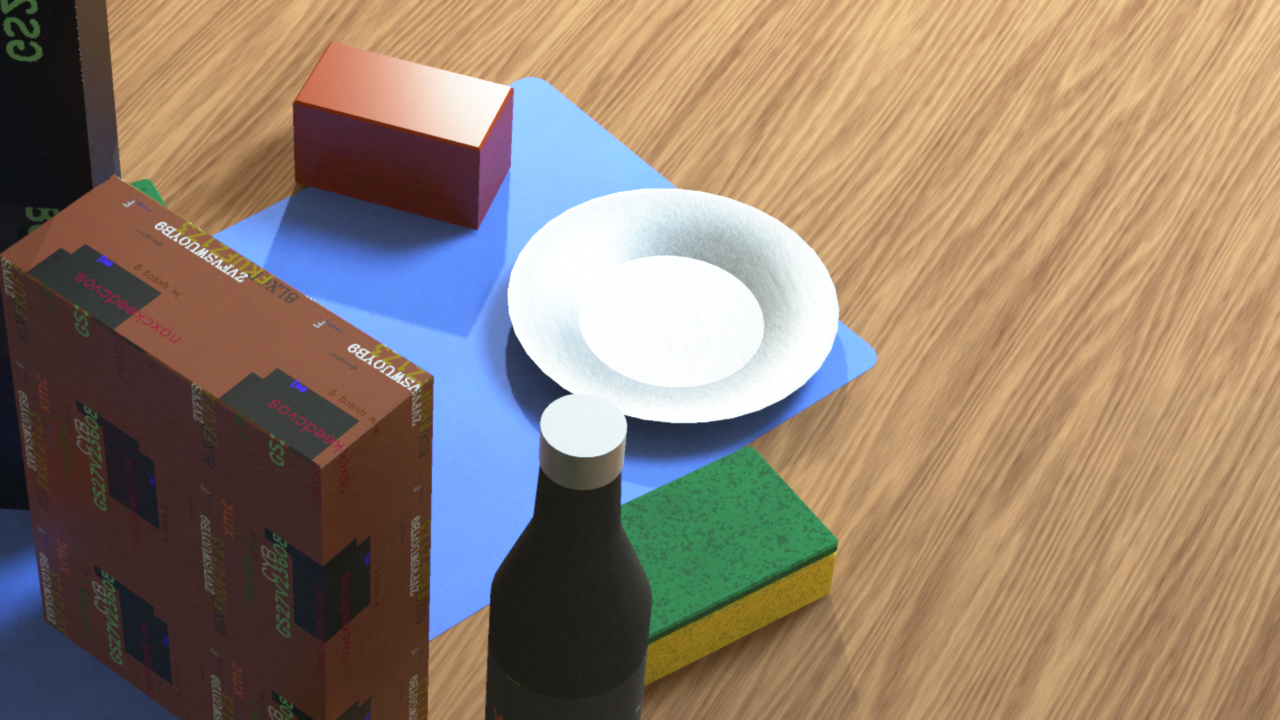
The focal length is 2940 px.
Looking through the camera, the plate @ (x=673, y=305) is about 1.39 m away.
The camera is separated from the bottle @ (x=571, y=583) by 1.05 m.
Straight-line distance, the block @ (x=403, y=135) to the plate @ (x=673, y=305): 0.15 m.
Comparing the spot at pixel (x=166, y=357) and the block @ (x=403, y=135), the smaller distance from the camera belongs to the spot at pixel (x=166, y=357).
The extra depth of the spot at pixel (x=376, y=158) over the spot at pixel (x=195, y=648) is 0.24 m.
